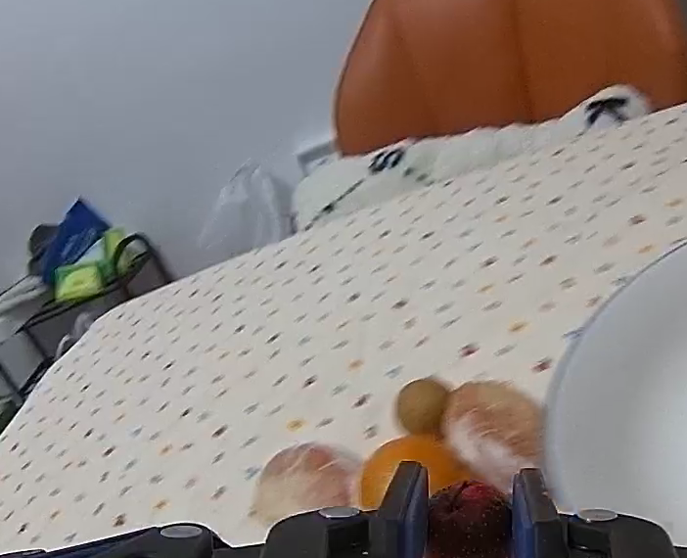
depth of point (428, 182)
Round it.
Maybe 81 cm.
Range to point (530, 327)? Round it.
It's about 34 cm away.
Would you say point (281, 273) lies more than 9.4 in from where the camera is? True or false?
True.
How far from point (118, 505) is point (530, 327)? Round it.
~23 cm
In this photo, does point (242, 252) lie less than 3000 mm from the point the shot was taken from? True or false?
True.
